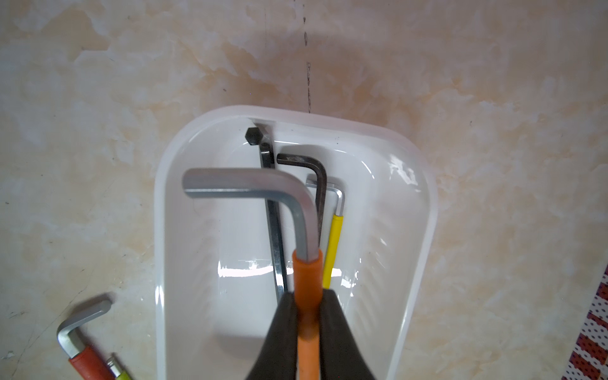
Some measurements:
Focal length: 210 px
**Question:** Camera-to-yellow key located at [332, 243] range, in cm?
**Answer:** Approx. 19.5 cm.

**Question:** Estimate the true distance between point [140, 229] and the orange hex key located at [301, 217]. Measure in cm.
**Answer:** Approx. 18.1 cm.

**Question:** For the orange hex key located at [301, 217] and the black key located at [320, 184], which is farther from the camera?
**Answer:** The black key.

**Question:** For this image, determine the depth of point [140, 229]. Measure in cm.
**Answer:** Approx. 18.6 cm.

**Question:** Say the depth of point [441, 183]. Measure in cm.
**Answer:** Approx. 20.1 cm.

